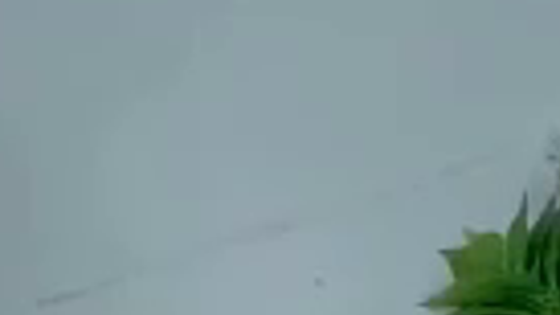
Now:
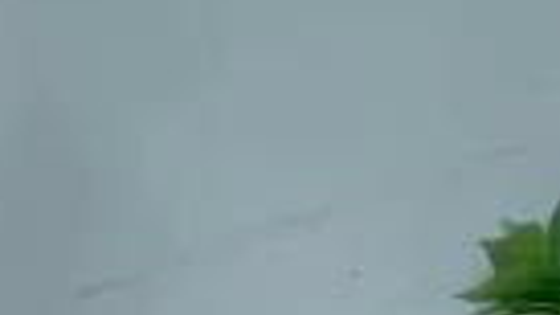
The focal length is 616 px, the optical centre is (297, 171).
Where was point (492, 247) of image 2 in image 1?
[453, 256]
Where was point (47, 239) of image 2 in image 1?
[8, 247]
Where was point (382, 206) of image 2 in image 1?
[344, 216]
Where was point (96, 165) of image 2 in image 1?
[59, 173]
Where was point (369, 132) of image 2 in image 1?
[333, 144]
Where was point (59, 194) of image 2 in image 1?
[21, 202]
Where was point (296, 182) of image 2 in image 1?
[260, 191]
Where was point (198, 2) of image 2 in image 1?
[166, 12]
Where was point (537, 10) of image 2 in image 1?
[497, 27]
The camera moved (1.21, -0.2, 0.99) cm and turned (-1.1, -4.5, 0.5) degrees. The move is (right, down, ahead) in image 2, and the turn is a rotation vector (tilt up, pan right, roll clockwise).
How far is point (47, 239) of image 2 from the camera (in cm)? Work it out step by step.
In image 1: (8, 247)
Lens distortion: too large to triangulate
Depth by eye ≈ 66.6 cm
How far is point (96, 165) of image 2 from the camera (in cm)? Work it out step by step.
In image 1: (59, 173)
Lens distortion: too large to triangulate
Depth by eye ≈ 63.7 cm
